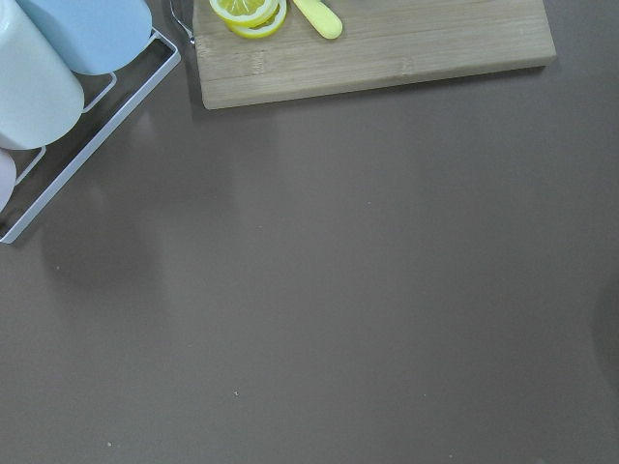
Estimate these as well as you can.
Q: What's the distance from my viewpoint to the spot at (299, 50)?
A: Around 40.4cm.
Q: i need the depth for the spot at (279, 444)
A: Estimated at 37.3cm.
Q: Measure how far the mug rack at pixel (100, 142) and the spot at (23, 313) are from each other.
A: Close to 15.9cm.
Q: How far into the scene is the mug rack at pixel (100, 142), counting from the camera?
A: It's about 39.7cm away.
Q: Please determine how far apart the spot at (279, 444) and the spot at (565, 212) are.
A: roughly 32.7cm
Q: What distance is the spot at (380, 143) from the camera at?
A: I'd estimate 41.2cm.
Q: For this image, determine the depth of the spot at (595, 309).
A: Estimated at 40.0cm.
